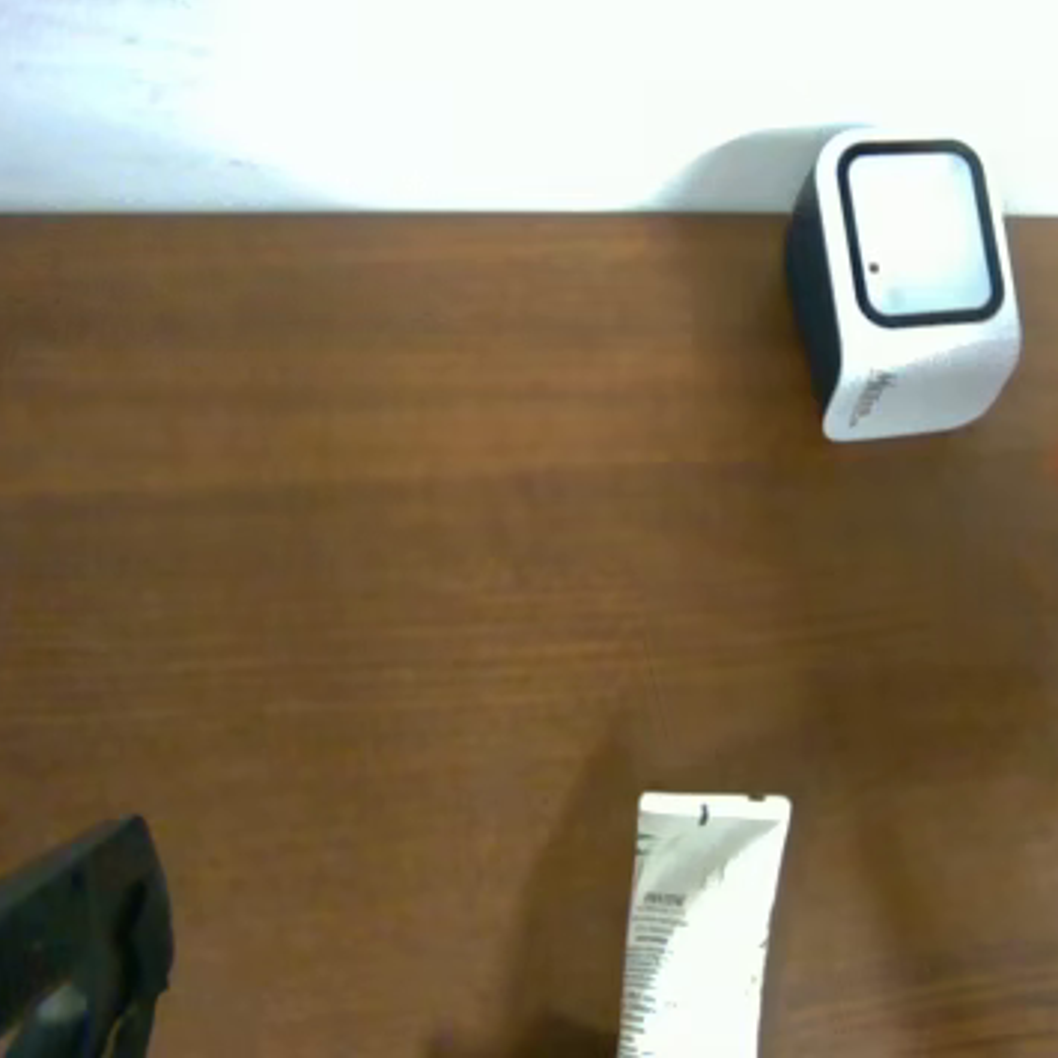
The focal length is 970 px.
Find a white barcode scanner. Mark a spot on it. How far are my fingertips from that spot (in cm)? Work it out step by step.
Where the fingertips would meet: pixel (640, 867), depth: about 9.5 cm
White barcode scanner: pixel (898, 242), depth: about 44.4 cm
Ahead = object depth - fingertip depth = 44.4 - 9.5 = 34.9 cm
Right of the fingertips: about 11.5 cm
Down from the fingertips: about -16.4 cm
Distance = sqrt(ahead^2 + right^2 + down^2) = sqrt(34.9^2 + 11.5^2 + (-16.4)^2) = 40.2 cm
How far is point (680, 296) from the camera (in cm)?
50.5
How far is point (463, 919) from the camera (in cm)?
36.7
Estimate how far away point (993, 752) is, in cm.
43.0
